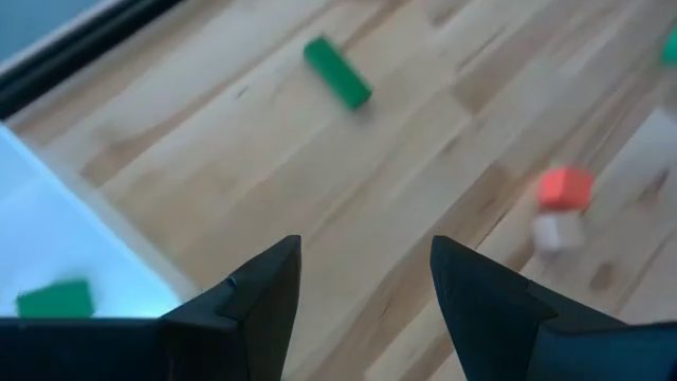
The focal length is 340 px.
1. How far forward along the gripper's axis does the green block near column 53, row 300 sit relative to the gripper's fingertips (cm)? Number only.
10.5
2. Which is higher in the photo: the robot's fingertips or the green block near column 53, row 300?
the robot's fingertips
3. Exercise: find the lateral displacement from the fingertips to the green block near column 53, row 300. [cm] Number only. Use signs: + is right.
-21.6
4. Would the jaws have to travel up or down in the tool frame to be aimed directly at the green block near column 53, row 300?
down
